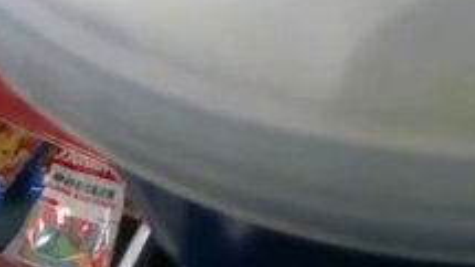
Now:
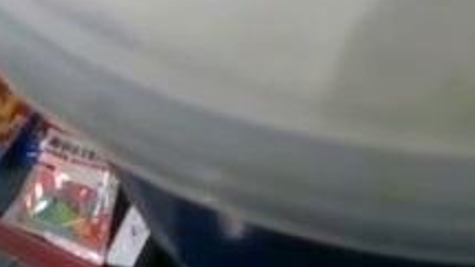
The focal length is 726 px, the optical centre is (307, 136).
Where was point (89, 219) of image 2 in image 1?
[90, 254]
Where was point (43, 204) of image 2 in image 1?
[44, 238]
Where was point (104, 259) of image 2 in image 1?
out of view
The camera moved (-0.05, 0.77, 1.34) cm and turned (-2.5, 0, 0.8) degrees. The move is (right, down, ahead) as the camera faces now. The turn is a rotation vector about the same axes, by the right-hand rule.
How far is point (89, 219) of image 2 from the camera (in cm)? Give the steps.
In image 1: (90, 254)
Lens distortion: small
Corrected for the turn = (90, 254) rotated by (2.5, 0, -0.8) degrees = (93, 225)
Parallax in y = 225 - 219 = 6 px, too small to triangulate
Estimated depth: about 73.6 cm
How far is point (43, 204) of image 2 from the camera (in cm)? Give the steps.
In image 1: (44, 238)
Lens distortion: small
Corrected for the turn = (44, 238) rotated by (2.5, 0, -0.8) degrees = (47, 210)
Parallax in y = 210 - 204 = 6 px, too small to triangulate
Estimated depth: about 75.3 cm
